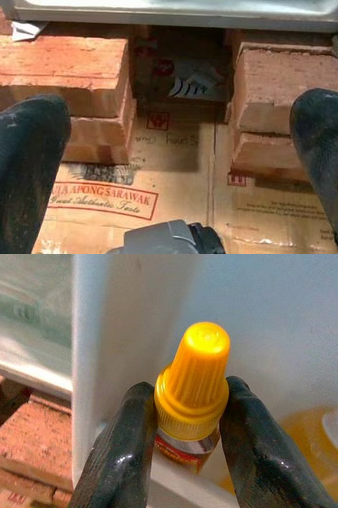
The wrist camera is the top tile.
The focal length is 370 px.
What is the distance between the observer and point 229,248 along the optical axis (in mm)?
534

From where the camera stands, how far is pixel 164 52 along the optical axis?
737 millimetres

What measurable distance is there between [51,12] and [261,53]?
0.278 meters

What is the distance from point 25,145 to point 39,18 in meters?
0.447

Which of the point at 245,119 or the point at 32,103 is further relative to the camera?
the point at 245,119

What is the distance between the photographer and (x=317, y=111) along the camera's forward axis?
0.298ft

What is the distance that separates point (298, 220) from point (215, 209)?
0.398ft

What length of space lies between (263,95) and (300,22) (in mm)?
108

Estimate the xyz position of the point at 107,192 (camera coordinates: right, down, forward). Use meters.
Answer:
(-0.096, 0.099, 0.578)

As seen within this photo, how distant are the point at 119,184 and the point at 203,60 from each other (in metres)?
0.298

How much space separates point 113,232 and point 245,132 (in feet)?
0.783

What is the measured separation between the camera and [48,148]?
86 millimetres

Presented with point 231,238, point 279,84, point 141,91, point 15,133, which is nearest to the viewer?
point 15,133

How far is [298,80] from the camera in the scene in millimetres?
449

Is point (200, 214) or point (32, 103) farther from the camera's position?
point (200, 214)

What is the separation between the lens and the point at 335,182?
0.084 metres

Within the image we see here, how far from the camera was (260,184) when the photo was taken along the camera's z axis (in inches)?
23.14

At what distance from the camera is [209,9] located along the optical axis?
45.0 cm

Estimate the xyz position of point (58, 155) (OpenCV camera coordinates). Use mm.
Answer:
(-29, 7, 97)

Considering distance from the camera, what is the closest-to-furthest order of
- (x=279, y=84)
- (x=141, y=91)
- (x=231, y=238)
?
(x=279, y=84)
(x=231, y=238)
(x=141, y=91)

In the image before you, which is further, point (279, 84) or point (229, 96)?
point (229, 96)

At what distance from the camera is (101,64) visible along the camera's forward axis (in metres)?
0.463

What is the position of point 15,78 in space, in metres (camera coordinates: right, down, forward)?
(-0.193, -0.061, 0.450)
